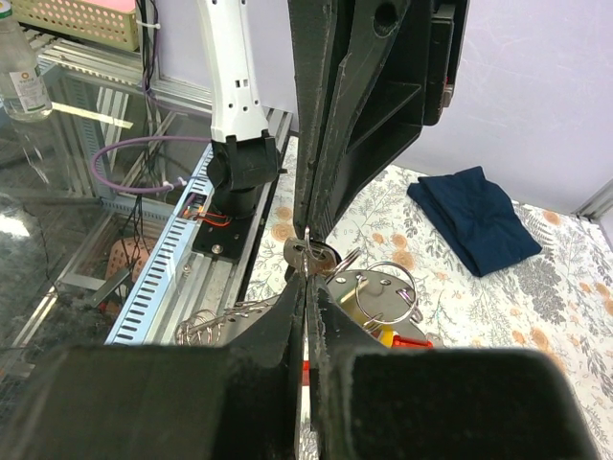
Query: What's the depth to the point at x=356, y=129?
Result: 15.0 cm
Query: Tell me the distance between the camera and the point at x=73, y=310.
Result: 44.3 cm
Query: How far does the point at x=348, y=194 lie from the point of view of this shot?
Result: 16.0 cm
